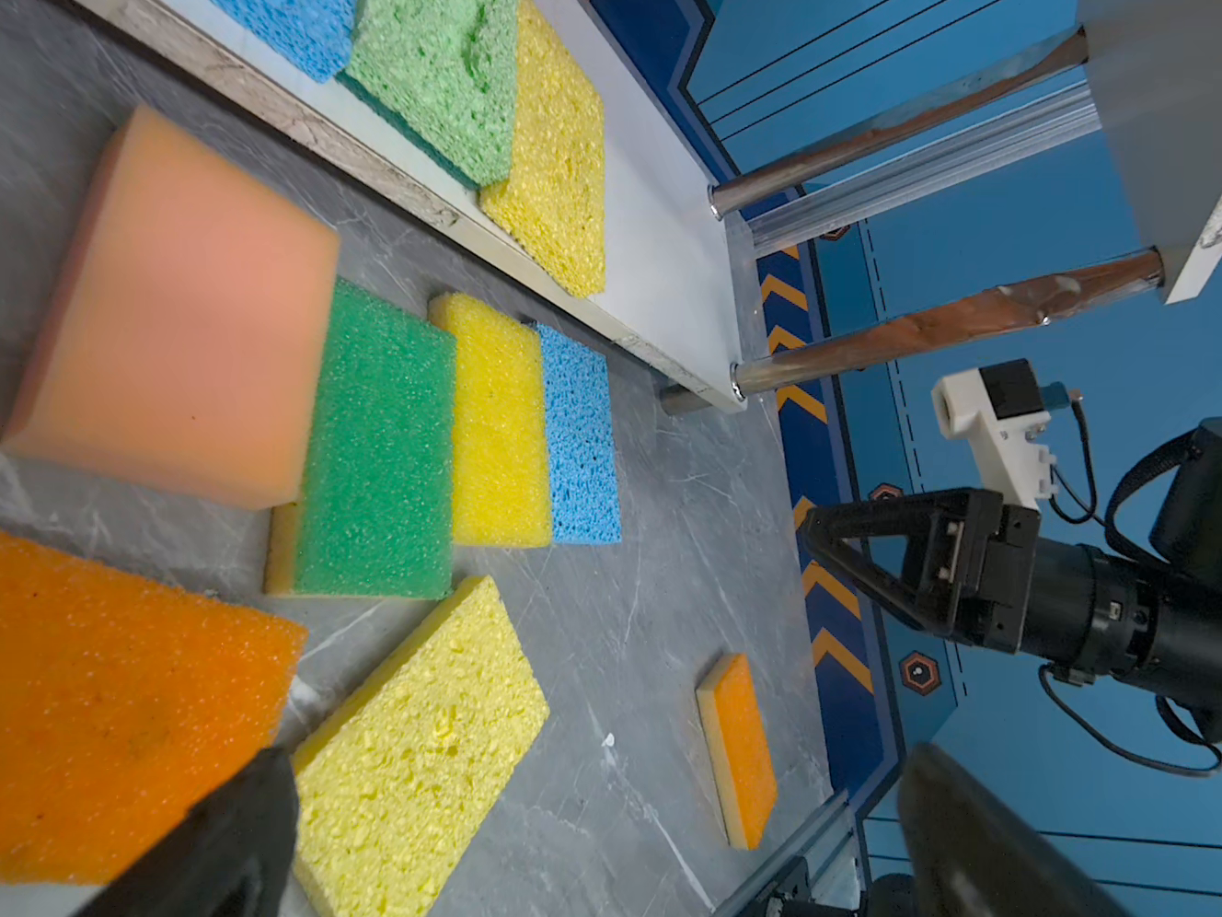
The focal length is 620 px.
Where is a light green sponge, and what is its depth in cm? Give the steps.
Position in the image: (363, 539)
Edges: (357, 595), (364, 292)
Size in pixels = sqrt((364 - 357)**2 + (595 - 292)**2) = 303 px
Physical size ~ 11.4 cm
Distance from the camera = focal length * physical size / size in pixels = 620 * 11.4 / 303 = 23.3 cm
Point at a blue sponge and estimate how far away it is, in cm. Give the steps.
Position in the image: (578, 394)
Edges: (571, 339), (588, 544)
Size in pixels = sqrt((588 - 571)**2 + (544 - 339)**2) = 206 px
Physical size ~ 12.0 cm
Distance from the camera = focal length * physical size / size in pixels = 620 * 12.0 / 206 = 36.1 cm
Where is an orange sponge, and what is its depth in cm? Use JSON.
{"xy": [1, 704], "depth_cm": 14.3}
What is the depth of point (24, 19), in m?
0.191
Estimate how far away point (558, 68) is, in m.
0.312
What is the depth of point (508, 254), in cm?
27.9
